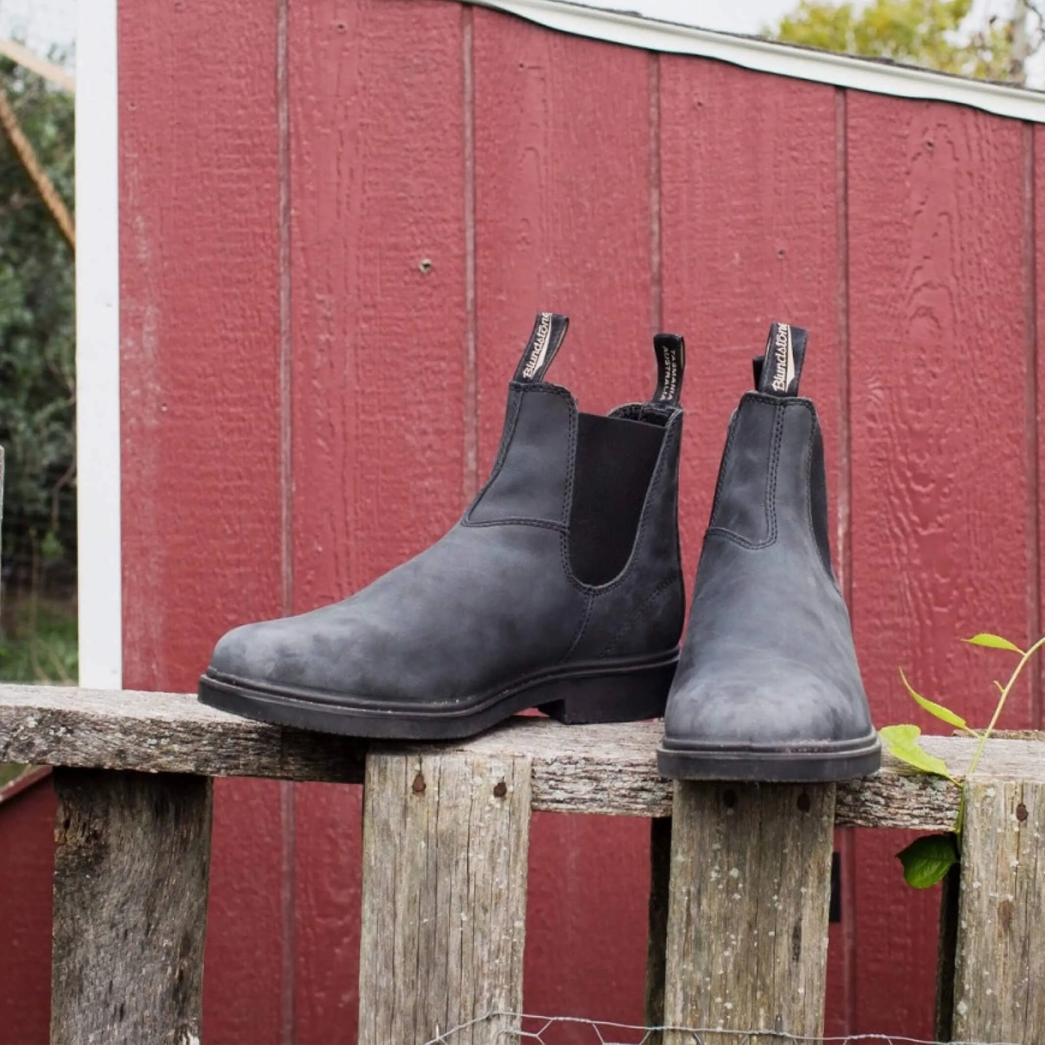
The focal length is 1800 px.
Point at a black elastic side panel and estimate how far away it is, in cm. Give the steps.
Pixel: (609, 493)
Endpoints: (593, 583), (624, 418)
Size in pixels = sqrt((624 - 593)**2 + (583 - 418)**2) = 168 px
True size ~ 10.1 cm
Depth = focal length * true size / size in pixels = 1800 * 10.1 / 168 = 108.2 cm
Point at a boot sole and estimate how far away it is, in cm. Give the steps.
Pixel: (463, 716)
Endpoints: (200, 699), (668, 687)
Size in pixels = sqrt((668 - 200)**2 + (699 - 687)**2) = 468 px
True size ~ 26.0 cm
Depth = focal length * true size / size in pixels = 1800 * 26.0 / 468 = 100.0 cm
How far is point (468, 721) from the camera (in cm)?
98.9
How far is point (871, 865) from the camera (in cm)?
144.9
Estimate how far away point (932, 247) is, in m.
1.445
